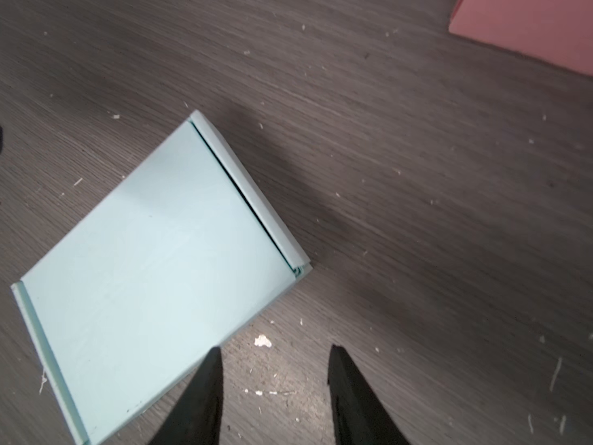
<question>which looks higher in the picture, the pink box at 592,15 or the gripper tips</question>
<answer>In the picture, the pink box at 592,15 appears higher than the gripper tips.</answer>
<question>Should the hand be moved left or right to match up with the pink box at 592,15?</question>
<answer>Easy: right.</answer>
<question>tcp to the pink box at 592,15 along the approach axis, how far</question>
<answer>Still 8 centimeters.</answer>
